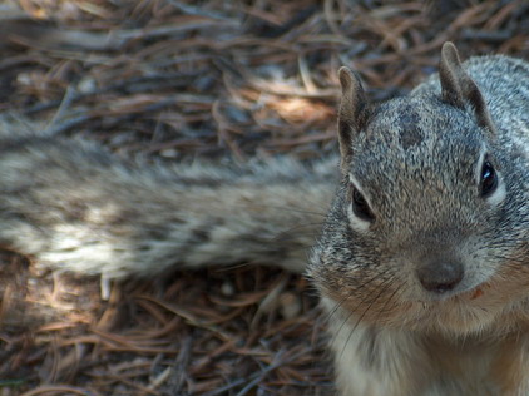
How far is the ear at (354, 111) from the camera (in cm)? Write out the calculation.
Edge pixels: (346, 67), (345, 168)
Real size ≈ 3.0 cm
Apparent size = √((346 - 345)² + (168 - 67)²) = 101 px
Focal length ≈ 3460 px
Distance from the camera = focal length · real size / apparent size = 3460 · 3.0 / 101 = 102.8 cm
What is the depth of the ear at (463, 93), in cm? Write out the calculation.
Edge pixels: (443, 44), (492, 133)
Real size ≈ 3.1 cm
Apparent size = √((492 - 443)² + (133 - 44)²) = 102 px
Distance from the camera = focal length · real size / apparent size = 3460 · 3.1 / 102 = 105.2 cm
